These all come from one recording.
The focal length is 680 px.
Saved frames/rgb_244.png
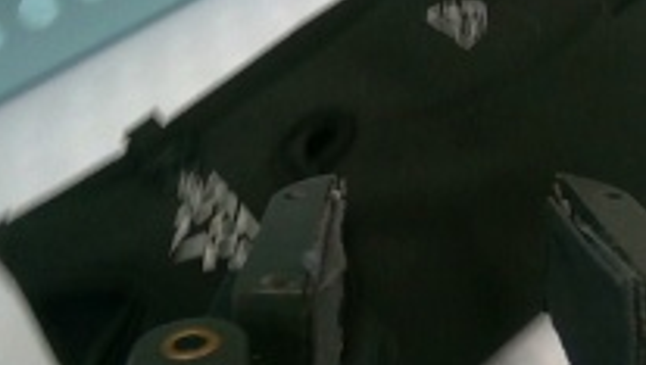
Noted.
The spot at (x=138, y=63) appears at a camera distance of 194 millimeters.
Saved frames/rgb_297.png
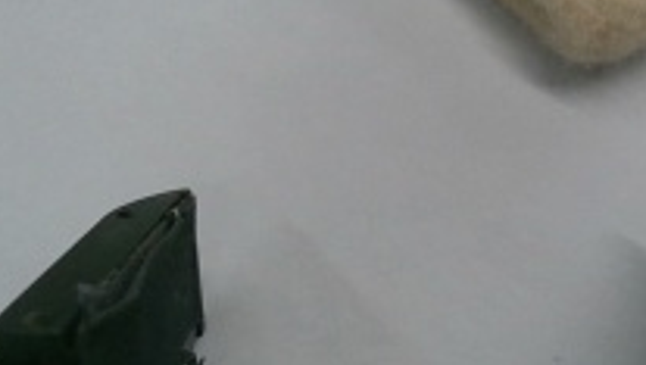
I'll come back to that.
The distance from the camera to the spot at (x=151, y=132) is 126 millimeters.
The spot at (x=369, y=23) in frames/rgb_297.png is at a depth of 135 millimeters.
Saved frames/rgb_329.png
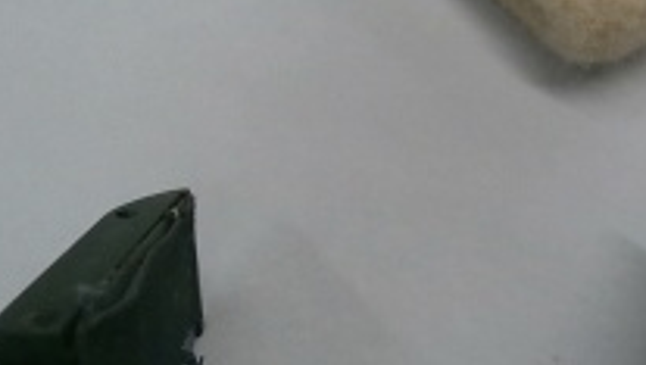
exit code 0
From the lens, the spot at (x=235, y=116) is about 126 millimeters away.
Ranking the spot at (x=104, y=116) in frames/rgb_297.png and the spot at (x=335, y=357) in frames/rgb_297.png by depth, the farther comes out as the spot at (x=104, y=116) in frames/rgb_297.png.
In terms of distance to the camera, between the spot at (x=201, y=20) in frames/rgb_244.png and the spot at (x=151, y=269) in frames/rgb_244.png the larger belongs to the spot at (x=201, y=20) in frames/rgb_244.png.
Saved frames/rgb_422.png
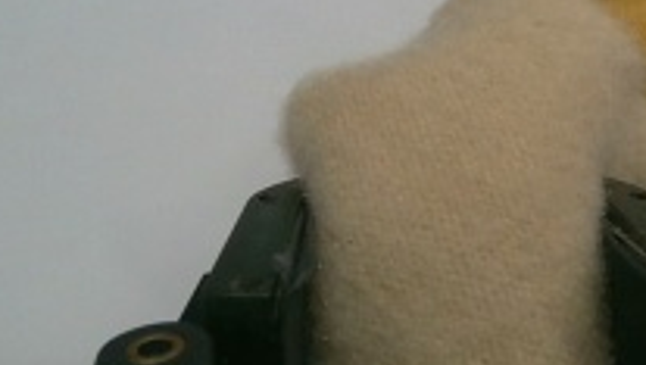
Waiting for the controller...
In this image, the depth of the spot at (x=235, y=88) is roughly 232 millimeters.
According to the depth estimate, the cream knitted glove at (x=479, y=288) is 80 millimeters from the camera.
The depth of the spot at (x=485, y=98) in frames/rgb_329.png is 124 millimeters.
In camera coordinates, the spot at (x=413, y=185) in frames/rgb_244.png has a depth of 145 millimeters.
